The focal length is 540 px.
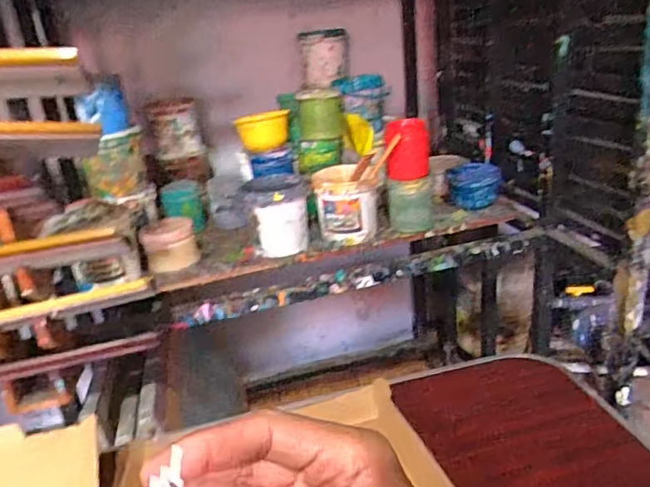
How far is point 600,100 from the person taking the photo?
798 mm

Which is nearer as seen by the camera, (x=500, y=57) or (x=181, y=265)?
(x=181, y=265)

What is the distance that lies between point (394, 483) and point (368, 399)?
1.699 feet

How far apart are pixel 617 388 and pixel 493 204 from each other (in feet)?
1.353

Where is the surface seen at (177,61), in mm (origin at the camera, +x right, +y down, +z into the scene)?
(-377, -464, 1378)

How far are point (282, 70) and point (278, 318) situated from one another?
0.717m

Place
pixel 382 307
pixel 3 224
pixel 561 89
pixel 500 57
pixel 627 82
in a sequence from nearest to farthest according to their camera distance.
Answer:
1. pixel 3 224
2. pixel 627 82
3. pixel 561 89
4. pixel 500 57
5. pixel 382 307

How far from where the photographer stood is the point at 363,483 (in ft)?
0.688

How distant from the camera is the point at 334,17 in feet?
4.487

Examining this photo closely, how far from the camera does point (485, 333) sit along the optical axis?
133.2 centimetres

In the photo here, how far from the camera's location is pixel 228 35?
4.524ft

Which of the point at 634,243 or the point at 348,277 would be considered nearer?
the point at 634,243

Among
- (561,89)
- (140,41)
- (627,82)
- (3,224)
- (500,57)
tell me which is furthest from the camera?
(140,41)

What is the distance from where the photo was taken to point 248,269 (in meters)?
0.961

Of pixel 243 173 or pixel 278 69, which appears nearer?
pixel 243 173

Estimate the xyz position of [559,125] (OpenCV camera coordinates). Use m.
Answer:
(0.388, -0.194, 0.892)

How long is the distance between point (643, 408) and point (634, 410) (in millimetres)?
31

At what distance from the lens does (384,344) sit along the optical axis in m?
1.721

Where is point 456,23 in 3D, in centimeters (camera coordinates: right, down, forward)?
(29.1, -48.6, 119.3)

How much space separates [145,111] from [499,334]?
983mm

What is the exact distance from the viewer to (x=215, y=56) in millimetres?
1398

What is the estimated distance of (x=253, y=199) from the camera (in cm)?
97.0

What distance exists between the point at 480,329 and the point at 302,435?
1204 mm
